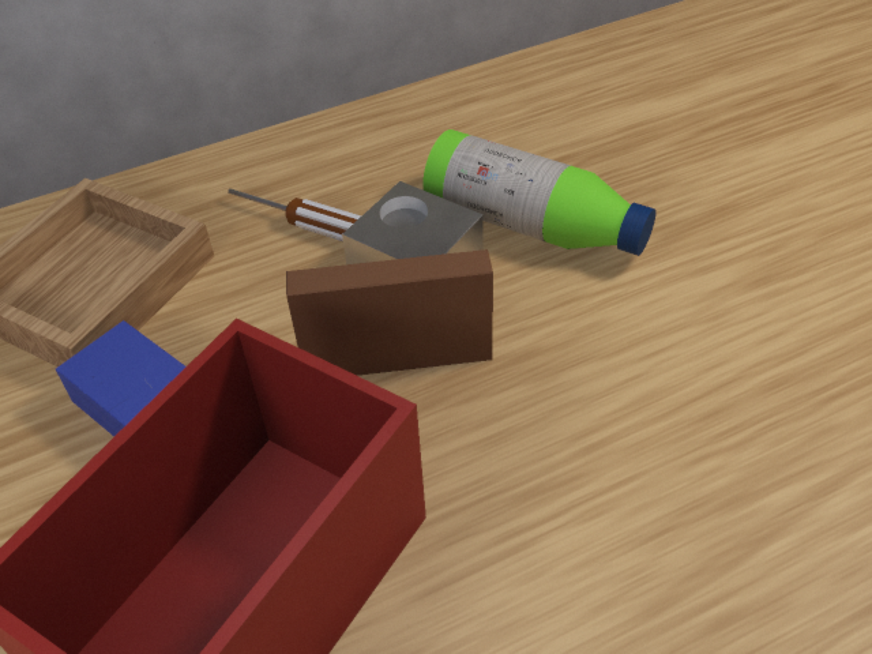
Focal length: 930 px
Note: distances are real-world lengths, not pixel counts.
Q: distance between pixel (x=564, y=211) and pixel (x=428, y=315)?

4.7 inches

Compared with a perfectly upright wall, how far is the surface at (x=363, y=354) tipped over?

0°

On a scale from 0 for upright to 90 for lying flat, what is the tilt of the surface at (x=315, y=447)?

0°

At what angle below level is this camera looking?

47°

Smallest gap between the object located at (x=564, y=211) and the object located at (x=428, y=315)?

3.0 inches

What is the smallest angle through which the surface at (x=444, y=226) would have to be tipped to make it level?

0°

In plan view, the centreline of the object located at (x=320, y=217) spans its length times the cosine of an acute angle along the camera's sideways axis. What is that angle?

26°

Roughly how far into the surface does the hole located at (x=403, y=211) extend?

0.4 inches

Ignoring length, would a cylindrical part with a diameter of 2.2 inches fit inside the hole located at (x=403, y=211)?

No

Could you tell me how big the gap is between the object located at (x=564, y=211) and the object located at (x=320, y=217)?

1.5 inches

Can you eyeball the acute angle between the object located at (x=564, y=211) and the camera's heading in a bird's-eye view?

58°

